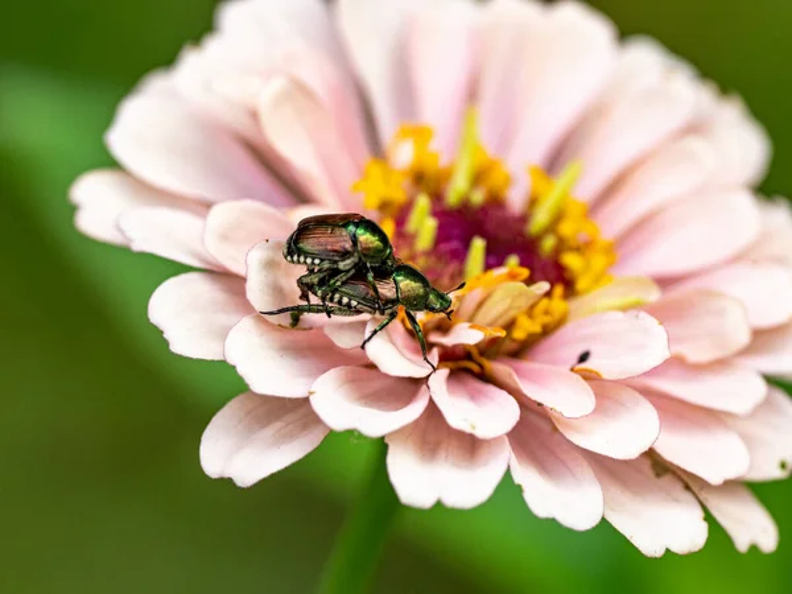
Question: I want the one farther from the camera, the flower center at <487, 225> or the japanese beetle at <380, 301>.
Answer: The flower center

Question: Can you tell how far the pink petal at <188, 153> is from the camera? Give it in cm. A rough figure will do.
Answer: 13 centimeters

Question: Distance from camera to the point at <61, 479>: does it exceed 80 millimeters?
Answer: Yes

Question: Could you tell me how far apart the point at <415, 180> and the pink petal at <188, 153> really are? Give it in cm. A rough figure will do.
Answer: 2 centimeters

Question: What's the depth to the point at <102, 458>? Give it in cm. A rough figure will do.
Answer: 17 centimeters

